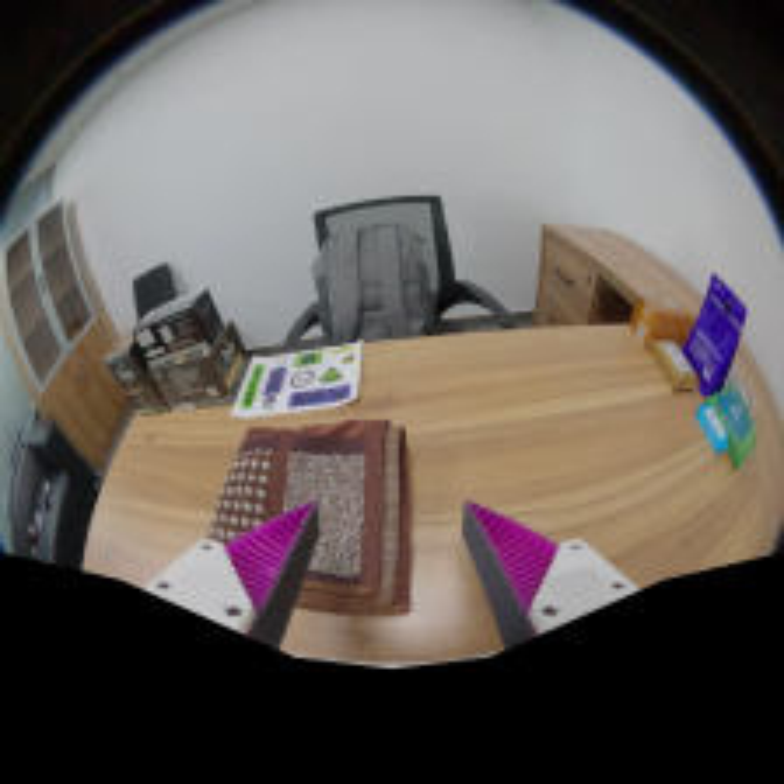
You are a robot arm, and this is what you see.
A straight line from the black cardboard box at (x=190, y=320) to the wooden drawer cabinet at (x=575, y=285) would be 106.4 cm long.
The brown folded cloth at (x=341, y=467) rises 5.6 cm from the table.
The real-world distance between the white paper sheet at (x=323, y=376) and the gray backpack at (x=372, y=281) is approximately 44.6 cm.
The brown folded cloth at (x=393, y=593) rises 4.3 cm from the table.
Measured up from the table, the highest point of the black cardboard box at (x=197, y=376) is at 9.7 cm.
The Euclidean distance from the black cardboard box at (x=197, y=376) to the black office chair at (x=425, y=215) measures 80.7 cm.
